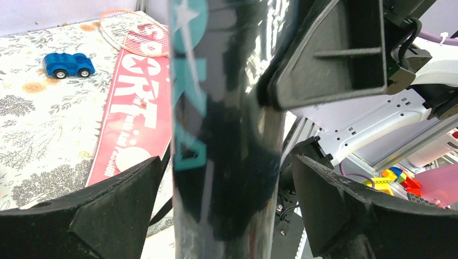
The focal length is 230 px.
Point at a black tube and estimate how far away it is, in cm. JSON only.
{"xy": [233, 35], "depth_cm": 9.2}
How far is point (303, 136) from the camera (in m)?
0.741
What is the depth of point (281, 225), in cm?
49.6
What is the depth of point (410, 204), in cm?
7.4
